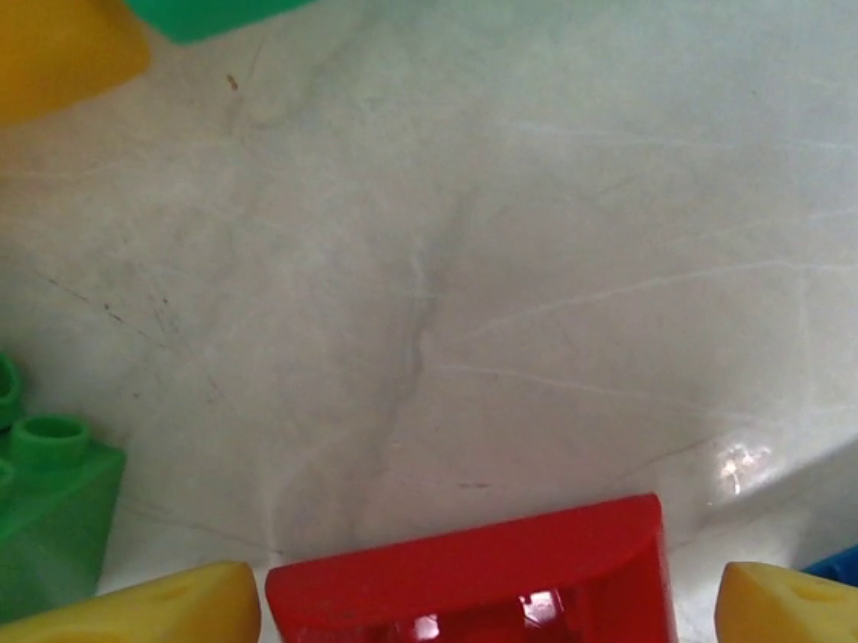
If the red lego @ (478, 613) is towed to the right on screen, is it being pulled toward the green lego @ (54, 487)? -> No.
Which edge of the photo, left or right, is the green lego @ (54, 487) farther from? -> Right.
